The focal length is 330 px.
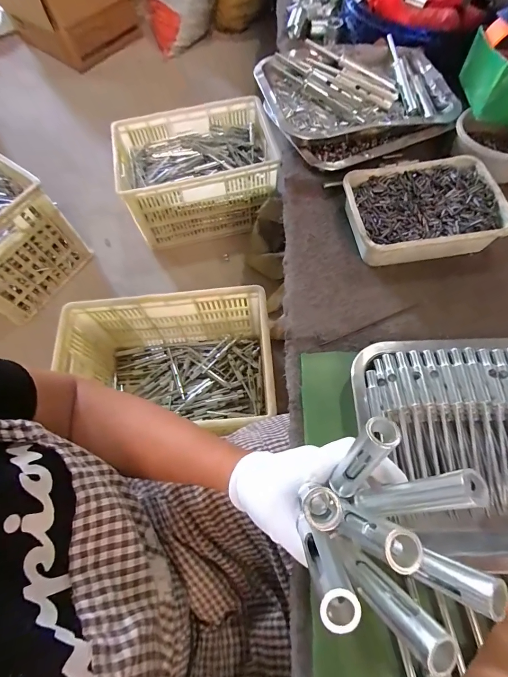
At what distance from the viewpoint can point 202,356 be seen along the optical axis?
0.927 metres

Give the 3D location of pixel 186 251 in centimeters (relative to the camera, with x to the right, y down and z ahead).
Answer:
(-22.3, -28.7, 109.1)

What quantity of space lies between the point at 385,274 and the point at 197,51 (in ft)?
5.246

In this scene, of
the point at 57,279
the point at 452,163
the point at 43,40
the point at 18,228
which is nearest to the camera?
the point at 452,163

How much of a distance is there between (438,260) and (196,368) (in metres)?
0.663

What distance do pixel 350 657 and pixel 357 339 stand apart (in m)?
0.276

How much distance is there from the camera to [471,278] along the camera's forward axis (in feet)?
1.318

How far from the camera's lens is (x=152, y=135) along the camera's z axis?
40.40 inches

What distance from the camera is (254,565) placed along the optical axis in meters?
0.418

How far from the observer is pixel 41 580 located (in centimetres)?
19.5

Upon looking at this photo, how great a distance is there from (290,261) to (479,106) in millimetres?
310

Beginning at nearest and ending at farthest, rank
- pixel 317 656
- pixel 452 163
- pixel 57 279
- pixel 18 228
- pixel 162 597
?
pixel 317 656, pixel 162 597, pixel 452 163, pixel 18 228, pixel 57 279

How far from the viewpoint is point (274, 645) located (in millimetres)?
381

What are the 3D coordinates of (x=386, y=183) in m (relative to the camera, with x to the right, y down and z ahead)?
(0.166, -0.195, 0.415)

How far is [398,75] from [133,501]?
2.098 ft

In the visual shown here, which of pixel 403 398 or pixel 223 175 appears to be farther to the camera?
pixel 223 175

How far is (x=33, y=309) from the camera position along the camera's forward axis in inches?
39.85

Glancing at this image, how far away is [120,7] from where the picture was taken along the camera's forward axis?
1144 millimetres

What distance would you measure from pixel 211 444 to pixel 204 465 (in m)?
0.021

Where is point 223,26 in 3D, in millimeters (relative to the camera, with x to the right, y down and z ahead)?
(-131, -1350, 1430)

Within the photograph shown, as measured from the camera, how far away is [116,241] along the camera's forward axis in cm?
123.2

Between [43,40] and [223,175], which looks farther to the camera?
[43,40]

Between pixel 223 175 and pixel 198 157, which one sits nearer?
pixel 223 175
